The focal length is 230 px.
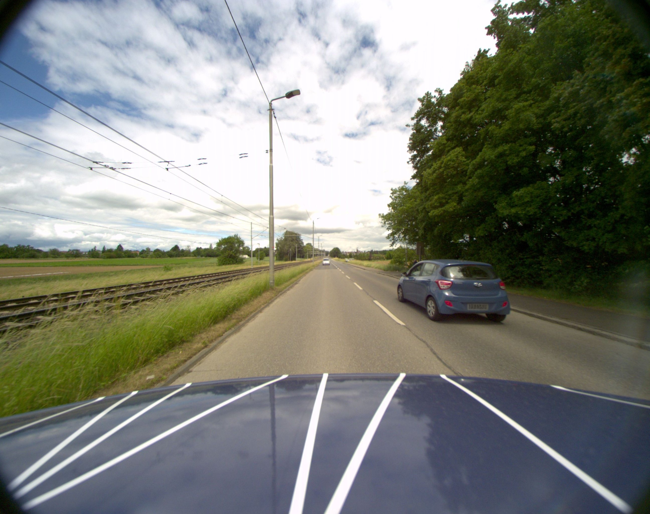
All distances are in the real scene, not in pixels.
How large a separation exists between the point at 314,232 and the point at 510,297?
3966cm

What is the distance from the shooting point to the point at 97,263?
257ft

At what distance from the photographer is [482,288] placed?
156 inches

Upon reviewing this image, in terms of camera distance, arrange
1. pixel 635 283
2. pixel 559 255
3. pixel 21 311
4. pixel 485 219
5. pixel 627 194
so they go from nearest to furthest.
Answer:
pixel 627 194
pixel 21 311
pixel 635 283
pixel 559 255
pixel 485 219

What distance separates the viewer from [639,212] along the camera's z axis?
6.20 meters

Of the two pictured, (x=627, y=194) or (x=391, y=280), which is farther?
(x=391, y=280)

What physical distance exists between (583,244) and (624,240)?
85cm

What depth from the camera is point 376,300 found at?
8816mm

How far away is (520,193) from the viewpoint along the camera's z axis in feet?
32.6

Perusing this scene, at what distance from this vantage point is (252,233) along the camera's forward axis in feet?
140

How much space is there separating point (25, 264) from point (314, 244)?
3870 inches

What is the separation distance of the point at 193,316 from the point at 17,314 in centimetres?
762

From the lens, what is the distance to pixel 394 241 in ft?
75.7

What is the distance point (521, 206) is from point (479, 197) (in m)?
1.69

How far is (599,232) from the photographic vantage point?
729 centimetres

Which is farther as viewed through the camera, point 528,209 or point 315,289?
point 315,289

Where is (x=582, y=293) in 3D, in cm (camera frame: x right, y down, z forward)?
(996, 132, 885)

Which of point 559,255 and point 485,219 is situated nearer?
point 559,255

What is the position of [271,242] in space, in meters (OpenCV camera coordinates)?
(-2.47, -0.77, 10.24)

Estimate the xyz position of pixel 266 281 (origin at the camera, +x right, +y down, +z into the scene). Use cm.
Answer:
(-249, 89, 950)

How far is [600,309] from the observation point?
6.80 m

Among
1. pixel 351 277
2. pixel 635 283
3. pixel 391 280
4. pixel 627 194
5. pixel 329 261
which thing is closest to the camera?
pixel 627 194

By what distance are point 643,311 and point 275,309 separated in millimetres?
11461
